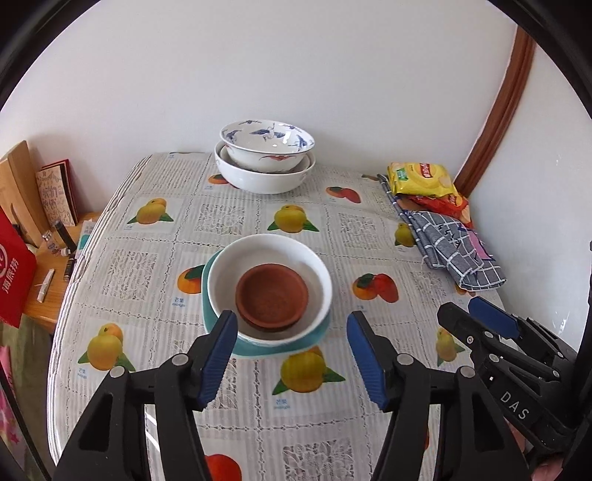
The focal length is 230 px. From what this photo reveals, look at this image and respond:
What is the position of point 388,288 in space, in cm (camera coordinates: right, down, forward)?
(15.3, 4.8, 33.7)

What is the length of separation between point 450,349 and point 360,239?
25.5 centimetres

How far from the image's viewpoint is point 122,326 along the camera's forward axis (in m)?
0.211

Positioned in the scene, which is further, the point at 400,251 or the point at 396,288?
the point at 400,251

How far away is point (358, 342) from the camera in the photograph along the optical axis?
9.3 centimetres

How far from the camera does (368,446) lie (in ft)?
0.603

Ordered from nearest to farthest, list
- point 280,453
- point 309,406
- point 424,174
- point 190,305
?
point 280,453, point 309,406, point 190,305, point 424,174

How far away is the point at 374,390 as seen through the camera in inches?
2.72

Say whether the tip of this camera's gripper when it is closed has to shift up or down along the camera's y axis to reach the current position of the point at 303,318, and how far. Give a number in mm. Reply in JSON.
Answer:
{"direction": "down", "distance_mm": 23}

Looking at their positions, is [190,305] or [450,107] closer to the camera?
[190,305]

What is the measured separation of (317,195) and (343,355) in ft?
1.024

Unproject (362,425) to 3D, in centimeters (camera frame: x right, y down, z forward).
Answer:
(8.1, 19.4, 20.1)

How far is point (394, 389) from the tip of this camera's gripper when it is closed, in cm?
7.7

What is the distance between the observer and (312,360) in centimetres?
24.7

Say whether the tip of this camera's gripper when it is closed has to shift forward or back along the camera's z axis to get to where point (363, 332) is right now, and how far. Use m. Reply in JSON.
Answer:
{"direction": "back", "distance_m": 0.039}

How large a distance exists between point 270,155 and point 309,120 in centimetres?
21.7

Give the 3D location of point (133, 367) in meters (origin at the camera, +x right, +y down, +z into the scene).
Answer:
(-0.179, 0.123, 0.187)

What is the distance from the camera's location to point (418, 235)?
418mm

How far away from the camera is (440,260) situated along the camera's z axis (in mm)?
377

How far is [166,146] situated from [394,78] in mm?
577

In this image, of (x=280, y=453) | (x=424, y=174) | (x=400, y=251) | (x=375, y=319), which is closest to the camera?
(x=280, y=453)

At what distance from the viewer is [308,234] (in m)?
0.372

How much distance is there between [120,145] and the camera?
40.4 cm

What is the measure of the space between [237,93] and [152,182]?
263 mm

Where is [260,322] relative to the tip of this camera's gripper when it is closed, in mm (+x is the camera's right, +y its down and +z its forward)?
(-28, 23, 67)

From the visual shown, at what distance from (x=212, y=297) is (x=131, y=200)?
0.304 meters
